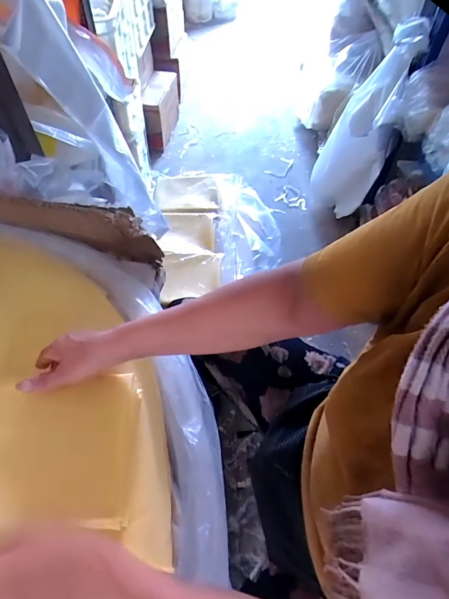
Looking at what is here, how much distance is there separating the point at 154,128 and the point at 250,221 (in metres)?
0.831

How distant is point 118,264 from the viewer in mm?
612

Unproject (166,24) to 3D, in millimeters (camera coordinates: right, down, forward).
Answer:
(-254, -1200, 1559)

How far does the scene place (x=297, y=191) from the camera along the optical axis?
148.2 centimetres

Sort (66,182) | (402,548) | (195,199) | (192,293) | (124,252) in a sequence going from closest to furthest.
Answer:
(402,548)
(66,182)
(124,252)
(192,293)
(195,199)

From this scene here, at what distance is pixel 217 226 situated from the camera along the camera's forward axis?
997 millimetres

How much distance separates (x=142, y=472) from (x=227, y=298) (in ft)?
0.781

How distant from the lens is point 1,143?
51.3 centimetres

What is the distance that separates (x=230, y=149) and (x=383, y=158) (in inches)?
28.87

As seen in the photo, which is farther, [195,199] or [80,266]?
[195,199]

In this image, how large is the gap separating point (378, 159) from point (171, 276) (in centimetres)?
75.9

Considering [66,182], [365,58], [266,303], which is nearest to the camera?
[266,303]

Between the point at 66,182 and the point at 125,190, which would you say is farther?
the point at 125,190

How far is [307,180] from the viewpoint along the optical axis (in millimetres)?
1489

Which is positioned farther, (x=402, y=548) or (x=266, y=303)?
(x=266, y=303)

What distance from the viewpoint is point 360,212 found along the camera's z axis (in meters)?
1.372

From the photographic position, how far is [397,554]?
194 mm

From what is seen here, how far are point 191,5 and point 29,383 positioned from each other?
259.6 cm

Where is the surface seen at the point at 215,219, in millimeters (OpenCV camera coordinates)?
(-25, -223, 993)

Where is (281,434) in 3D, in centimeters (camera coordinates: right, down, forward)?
(7.5, 17.8, 47.1)

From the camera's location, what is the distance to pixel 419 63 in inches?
36.51

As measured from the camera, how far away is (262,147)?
5.291 feet

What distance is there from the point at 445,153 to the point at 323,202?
1.935 feet
